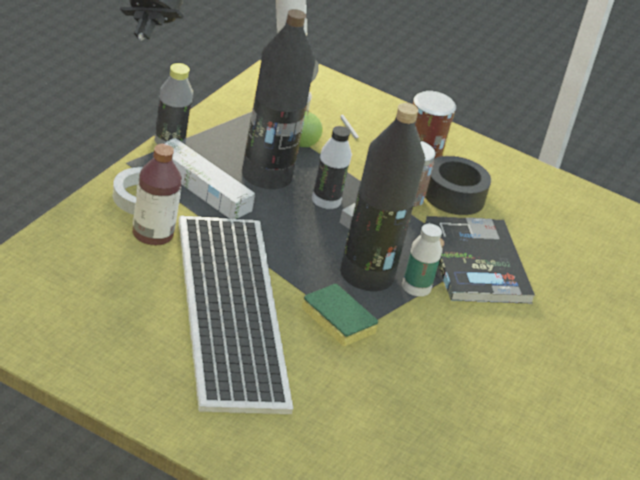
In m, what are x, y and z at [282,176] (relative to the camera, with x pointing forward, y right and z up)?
(2.495, -0.063, 0.106)

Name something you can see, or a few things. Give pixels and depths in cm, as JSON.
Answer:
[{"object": "bottle", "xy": [384, 204], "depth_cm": 222.9}, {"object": "book", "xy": [481, 261], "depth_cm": 241.3}]

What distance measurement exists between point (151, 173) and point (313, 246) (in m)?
0.301

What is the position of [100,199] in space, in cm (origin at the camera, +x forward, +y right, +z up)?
(239.9, -35.4, 6.5)

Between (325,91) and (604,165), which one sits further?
(604,165)

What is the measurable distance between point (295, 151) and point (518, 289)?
0.438 metres

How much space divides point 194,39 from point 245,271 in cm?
226.4

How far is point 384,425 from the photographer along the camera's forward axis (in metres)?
2.091

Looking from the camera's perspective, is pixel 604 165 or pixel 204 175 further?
pixel 604 165

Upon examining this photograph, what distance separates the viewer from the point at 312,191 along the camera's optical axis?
2.520 meters

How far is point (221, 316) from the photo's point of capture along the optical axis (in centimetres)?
219.4

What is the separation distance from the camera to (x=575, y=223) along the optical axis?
2585 millimetres

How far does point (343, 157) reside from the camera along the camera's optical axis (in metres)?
2.432

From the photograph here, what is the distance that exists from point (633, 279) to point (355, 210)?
0.522m

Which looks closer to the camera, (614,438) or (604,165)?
(614,438)

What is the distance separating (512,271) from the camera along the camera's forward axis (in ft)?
7.894

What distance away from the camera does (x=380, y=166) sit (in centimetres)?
219.8

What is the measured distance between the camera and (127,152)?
3.904m
